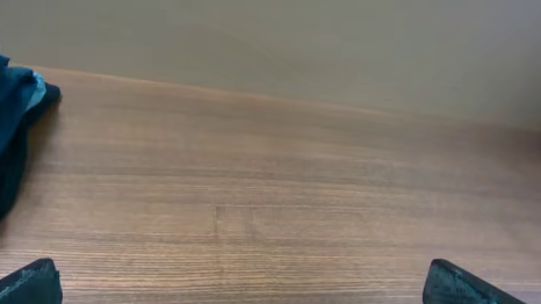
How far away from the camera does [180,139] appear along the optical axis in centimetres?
47.0

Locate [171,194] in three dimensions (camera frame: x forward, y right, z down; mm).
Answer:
(386, -103, 44)

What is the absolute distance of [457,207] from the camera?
50.5cm

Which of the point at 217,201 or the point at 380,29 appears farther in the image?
the point at 380,29

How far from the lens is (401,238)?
16.67 inches

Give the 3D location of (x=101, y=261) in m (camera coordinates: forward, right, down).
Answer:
(0.299, -0.138, 0.089)

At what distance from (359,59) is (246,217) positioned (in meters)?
0.380

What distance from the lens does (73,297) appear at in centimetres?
26.9

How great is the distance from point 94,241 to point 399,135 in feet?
1.656

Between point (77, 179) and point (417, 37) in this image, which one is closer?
point (77, 179)

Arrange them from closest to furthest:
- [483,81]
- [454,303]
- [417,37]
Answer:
[454,303], [417,37], [483,81]

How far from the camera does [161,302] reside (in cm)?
28.5

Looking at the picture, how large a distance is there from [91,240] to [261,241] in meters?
0.153

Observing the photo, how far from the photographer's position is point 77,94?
0.497 metres

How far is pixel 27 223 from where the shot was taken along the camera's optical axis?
1.016 feet

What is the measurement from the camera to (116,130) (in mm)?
452

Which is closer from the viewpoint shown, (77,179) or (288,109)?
(77,179)

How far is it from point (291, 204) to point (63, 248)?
0.756ft

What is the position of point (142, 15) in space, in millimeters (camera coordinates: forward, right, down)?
(525, -185, -196)

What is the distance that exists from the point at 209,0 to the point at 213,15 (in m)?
0.022

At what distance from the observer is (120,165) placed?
401mm

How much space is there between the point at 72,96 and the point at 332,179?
0.361 metres

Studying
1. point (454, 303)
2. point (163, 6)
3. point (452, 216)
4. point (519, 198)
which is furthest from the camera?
point (519, 198)
